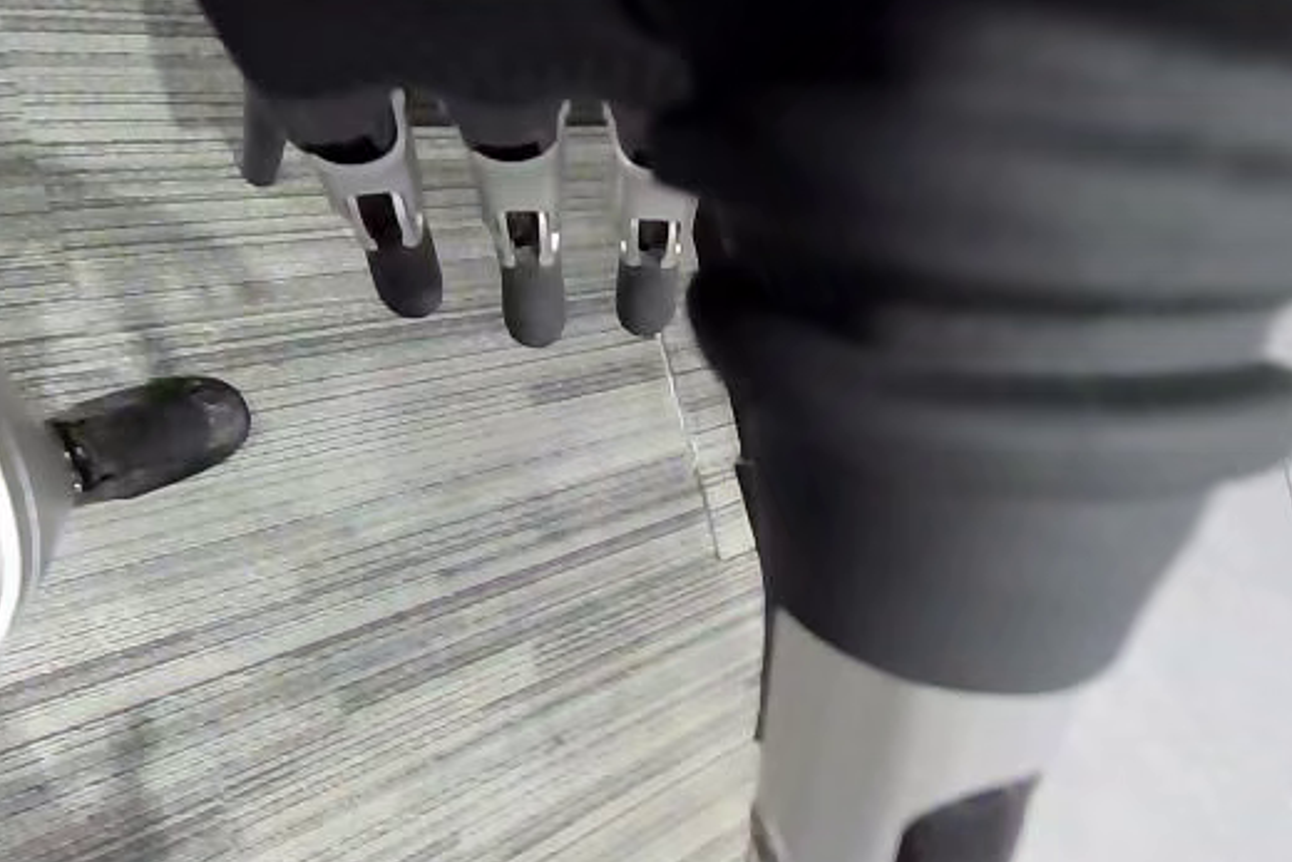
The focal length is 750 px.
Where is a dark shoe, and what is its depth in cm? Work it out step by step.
Pixel: (140, 440)
Opposite edges: (138, 385), (173, 483)
Apparent size = sqrt((173 - 138)**2 + (483 - 385)**2) = 104 px
True size ~ 7.3 cm
Depth = focal length * true size / apparent size = 750 * 7.3 / 104 = 52.6 cm
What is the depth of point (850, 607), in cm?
5.9
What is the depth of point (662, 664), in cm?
75.5
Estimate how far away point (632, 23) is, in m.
0.056
